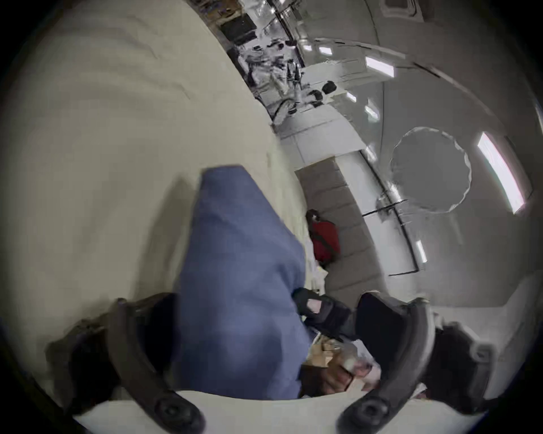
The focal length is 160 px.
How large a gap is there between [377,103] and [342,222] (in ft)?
26.043

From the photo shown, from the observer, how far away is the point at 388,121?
507.4 centimetres

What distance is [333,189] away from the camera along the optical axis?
3.478 ft

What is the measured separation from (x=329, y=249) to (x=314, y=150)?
2.541m

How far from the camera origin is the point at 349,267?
2.624 ft

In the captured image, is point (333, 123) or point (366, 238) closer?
point (366, 238)

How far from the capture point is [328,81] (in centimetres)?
179.7

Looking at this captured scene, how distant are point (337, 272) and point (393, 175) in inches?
45.12

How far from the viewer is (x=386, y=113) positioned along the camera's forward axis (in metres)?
4.886

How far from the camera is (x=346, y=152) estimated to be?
2535 millimetres

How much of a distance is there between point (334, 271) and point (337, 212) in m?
0.377

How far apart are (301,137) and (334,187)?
2461mm

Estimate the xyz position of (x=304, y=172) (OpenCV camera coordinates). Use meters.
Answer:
(0.259, -0.359, 1.238)

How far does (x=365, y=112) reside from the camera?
6154 mm

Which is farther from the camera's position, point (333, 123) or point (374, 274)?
point (333, 123)

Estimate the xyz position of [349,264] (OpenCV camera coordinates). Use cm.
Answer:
(43.5, 26.3, 80.7)

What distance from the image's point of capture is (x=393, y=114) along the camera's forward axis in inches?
175.49

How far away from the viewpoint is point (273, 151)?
59.6 cm

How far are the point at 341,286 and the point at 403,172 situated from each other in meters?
1.218

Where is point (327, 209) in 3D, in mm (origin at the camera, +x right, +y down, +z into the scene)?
(363, -51, 1009)
